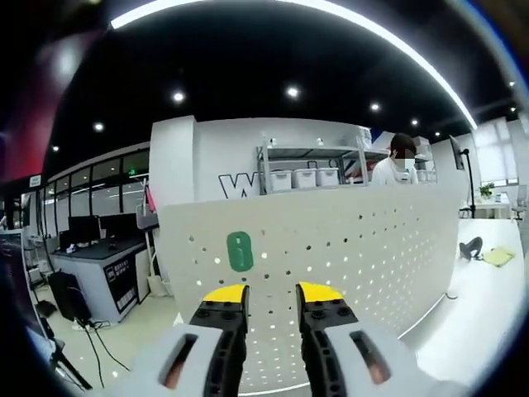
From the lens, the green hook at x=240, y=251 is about 18.0 cm away.
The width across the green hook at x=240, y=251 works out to 2.6 cm.
